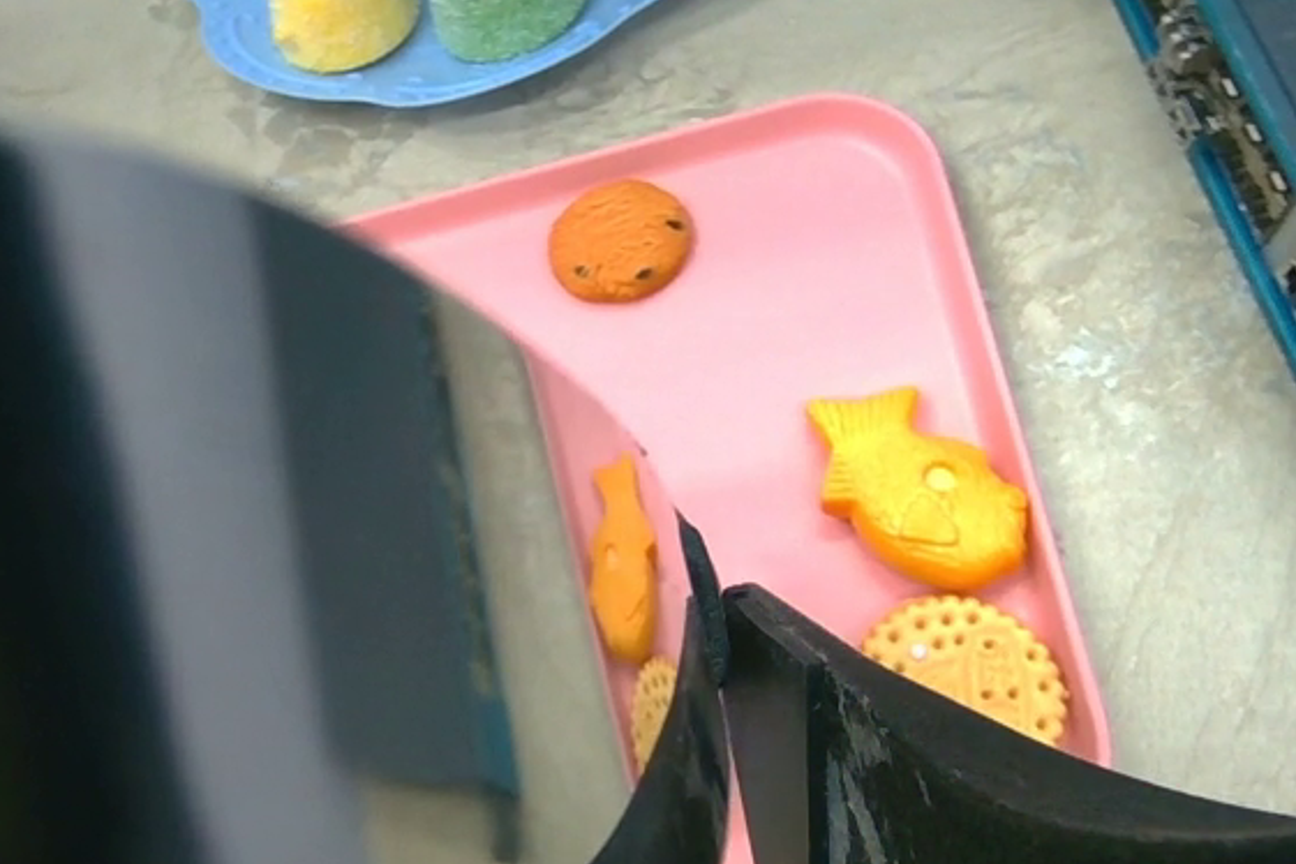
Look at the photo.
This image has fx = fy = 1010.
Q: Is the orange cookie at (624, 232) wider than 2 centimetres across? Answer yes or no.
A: yes
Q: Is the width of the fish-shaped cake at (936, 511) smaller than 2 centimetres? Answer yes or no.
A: no
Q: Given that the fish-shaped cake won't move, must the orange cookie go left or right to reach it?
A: right
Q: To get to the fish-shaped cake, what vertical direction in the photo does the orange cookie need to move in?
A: down
